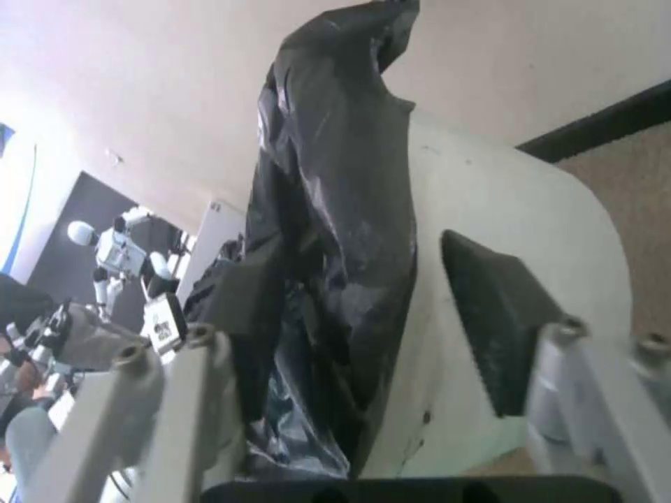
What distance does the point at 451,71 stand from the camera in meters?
0.575

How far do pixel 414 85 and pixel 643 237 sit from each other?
389 millimetres

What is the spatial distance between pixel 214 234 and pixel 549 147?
814 millimetres

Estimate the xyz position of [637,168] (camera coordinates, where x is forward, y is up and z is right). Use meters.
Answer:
(0.508, 0.092, 0.456)

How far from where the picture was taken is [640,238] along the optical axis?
47.6 centimetres

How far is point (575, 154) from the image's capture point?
594 mm

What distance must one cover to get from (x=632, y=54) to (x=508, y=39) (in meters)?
0.157

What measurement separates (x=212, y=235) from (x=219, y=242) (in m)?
0.021

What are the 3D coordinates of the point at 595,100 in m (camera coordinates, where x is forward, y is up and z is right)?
(0.521, 0.173, 0.402)

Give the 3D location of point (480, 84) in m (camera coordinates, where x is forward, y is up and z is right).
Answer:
(0.571, 0.210, 0.245)

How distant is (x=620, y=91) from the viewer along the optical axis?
499 millimetres

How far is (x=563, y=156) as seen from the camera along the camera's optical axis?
60.7 centimetres

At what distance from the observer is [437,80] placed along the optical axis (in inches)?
23.48

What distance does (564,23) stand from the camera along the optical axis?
18.02 inches

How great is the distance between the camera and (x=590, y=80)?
503mm

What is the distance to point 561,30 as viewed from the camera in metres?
0.465

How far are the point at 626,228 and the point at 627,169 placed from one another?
7.8 cm

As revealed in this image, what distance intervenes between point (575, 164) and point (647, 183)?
0.372ft
